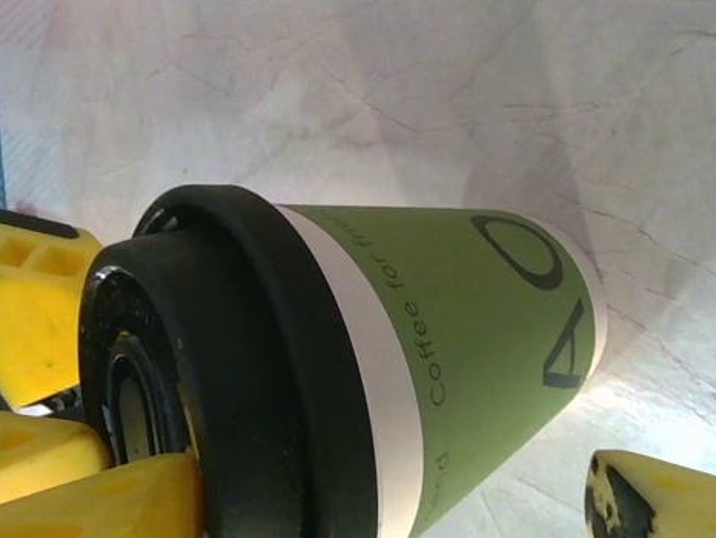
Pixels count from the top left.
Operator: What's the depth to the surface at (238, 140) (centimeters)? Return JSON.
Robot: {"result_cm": 30}
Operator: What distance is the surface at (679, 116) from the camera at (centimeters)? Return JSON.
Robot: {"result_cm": 15}
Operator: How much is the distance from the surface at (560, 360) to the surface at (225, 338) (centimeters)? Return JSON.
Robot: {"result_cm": 8}
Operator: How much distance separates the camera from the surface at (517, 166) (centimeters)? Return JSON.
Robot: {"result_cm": 19}
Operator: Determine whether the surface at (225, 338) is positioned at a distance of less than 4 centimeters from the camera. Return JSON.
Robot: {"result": false}
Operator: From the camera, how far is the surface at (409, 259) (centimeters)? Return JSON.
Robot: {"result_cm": 12}
